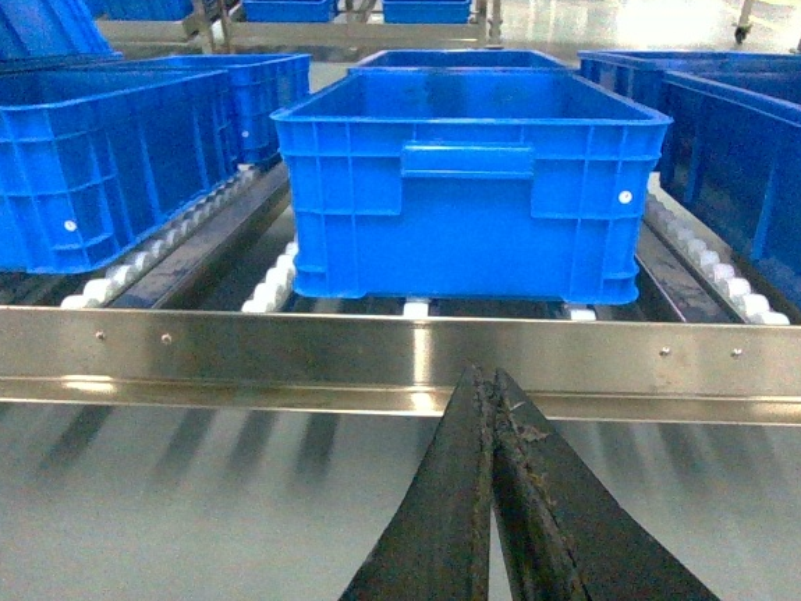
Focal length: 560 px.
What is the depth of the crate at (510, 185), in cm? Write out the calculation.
Actual size ≈ 28.9 cm
Edge pixels: (291, 180), (645, 189)
Size in the image = √((645 − 291)² + (189 − 180)²) = 354 px
Distance = focal length × actual size / size in the image = 560 × 28.9 / 354 = 45.7 cm
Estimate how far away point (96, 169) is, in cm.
54.5
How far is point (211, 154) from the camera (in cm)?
81.0
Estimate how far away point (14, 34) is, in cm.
97.9
